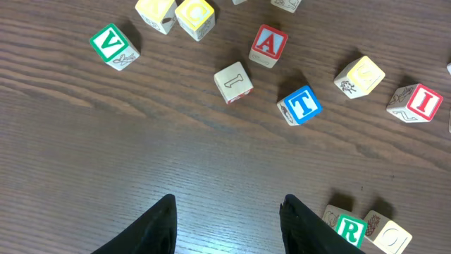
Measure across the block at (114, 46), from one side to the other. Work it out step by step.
Actual size ≈ 3.1 cm
Edge pixels: (101, 58), (126, 38)
Apparent size = √((126 − 101)² + (58 − 38)²) = 32 px
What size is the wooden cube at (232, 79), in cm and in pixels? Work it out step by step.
Actual size ≈ 3.1 cm
Edge pixels: (226, 68), (241, 96)
Apparent size = √((241 − 226)² + (96 − 68)²) = 32 px
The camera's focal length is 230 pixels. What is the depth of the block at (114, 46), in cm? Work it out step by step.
Distance = focal length × actual size / apparent size = 230 × 3.1 / 32 = 22.3 cm
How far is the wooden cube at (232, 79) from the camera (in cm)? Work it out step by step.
Distance = focal length × actual size / apparent size = 230 × 3.1 / 32 = 22.3 cm
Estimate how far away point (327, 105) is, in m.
0.26
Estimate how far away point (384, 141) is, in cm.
25.9
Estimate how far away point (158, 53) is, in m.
0.26
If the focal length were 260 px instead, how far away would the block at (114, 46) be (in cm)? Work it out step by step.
Distance = focal length × actual size / apparent size = 260 × 3.1 / 32 = 25.2 cm
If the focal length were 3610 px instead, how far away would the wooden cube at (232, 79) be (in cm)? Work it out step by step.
Distance = focal length × actual size / apparent size = 3610 × 3.1 / 32 = 349.7 cm
